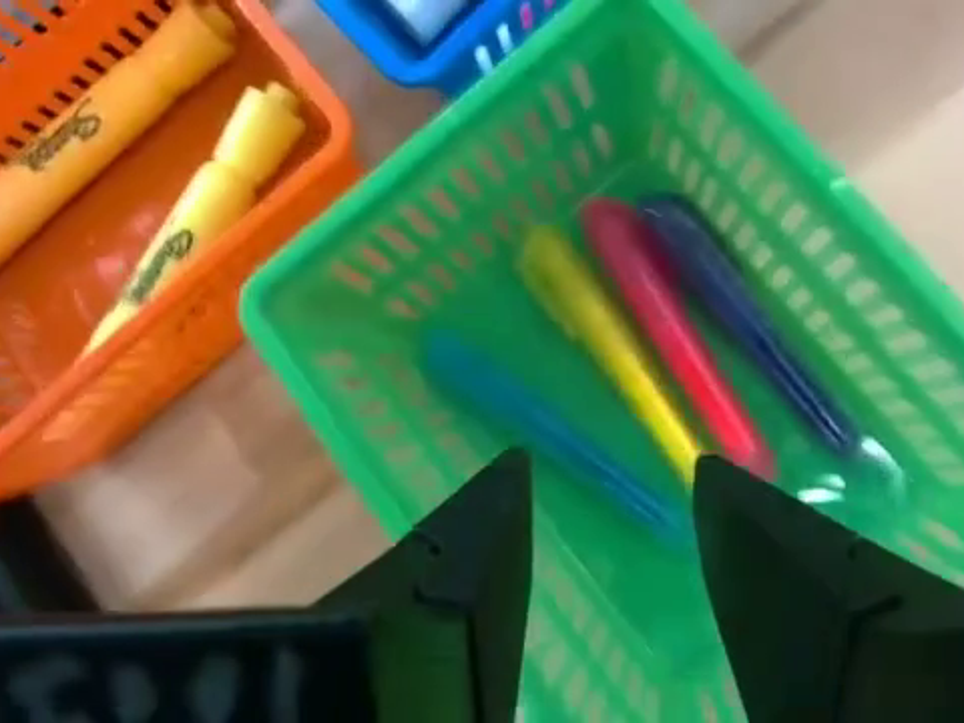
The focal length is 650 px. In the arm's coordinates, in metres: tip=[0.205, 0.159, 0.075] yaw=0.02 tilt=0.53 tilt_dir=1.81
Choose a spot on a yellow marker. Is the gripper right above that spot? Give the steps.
Yellow marker: at (559, 278)
Going straight down, the gripper lands at: (633, 478)
Gap right in the picture ≈ -0.019 m
Gap up in the picture ≈ 0.055 m
Picture right, in the arm's axes = (cos(yaw), sin(yaw)) = (cos(0.02), sin(0.02)) = (1.000, 0.020)
Picture up, in the arm's axes = (-sin(yaw), cos(yaw)) = (-0.020, 1.000)
Move = gap right × picture right + gap up × picture up = -0.019 × (1.000, 0.020) + 0.055 × (-0.020, 1.000) = (-0.020, 0.055) m
Target = tip + move = (0.205, 0.159) + (-0.020, 0.055) = (0.185, 0.214) m
Distance to move = √((-0.020)² + 0.055²) = 0.059 m
Lined up (within 0.02 m)? 0.059 ≥ 0.02, so no
